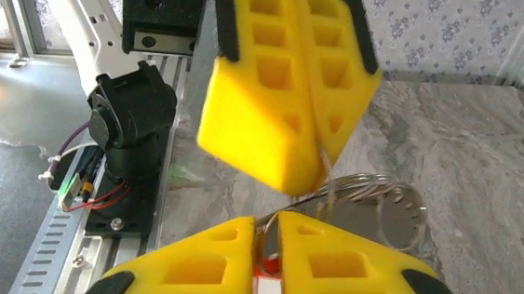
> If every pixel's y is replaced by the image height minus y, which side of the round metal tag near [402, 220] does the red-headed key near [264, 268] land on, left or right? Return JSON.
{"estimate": "left"}
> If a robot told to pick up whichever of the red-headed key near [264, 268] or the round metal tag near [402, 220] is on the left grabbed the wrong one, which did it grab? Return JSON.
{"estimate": "the round metal tag"}
